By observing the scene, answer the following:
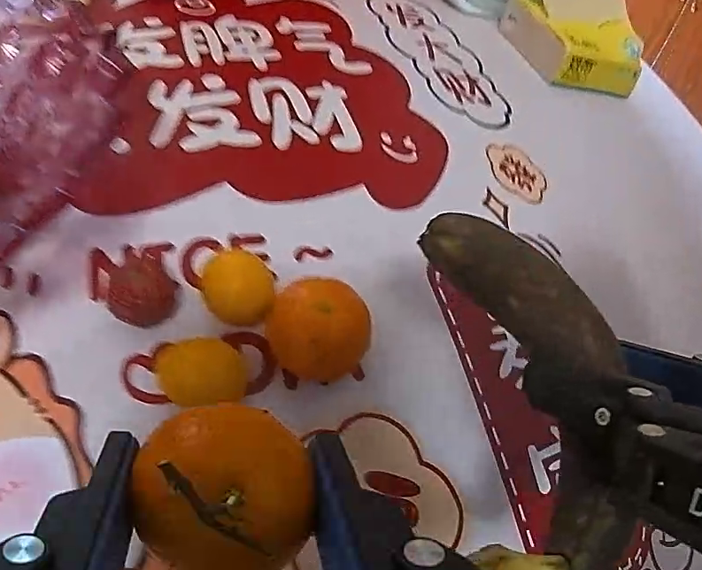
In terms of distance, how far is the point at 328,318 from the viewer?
22.3 cm

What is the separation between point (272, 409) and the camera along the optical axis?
9.01 inches

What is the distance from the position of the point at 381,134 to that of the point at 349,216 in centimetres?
8.4

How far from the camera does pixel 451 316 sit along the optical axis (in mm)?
286

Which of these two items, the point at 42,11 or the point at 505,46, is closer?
the point at 42,11

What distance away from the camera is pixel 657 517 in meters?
0.095

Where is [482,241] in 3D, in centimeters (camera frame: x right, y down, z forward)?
(4.5, -1.5, 17.9)

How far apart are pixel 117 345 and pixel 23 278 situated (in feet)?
0.203

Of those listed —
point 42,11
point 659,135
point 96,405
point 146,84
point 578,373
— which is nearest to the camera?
point 578,373

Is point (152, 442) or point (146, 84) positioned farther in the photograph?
point (146, 84)

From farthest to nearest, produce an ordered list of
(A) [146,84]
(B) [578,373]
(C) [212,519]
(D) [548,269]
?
(A) [146,84]
(D) [548,269]
(B) [578,373]
(C) [212,519]

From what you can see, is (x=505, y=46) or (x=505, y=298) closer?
(x=505, y=298)

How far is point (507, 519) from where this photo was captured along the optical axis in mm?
231

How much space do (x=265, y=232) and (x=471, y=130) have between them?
0.650ft

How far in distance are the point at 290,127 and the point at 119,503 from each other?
0.955 ft

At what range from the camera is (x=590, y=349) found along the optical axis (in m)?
0.166

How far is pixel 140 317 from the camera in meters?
0.223

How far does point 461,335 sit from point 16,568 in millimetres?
245

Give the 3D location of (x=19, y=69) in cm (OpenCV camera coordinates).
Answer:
(-19.1, -13.6, 26.6)

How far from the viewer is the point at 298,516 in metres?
0.097

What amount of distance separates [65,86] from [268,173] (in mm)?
126

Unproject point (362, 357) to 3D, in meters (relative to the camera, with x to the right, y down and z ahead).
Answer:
(0.005, 0.031, 0.238)

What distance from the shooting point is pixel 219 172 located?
30.0cm
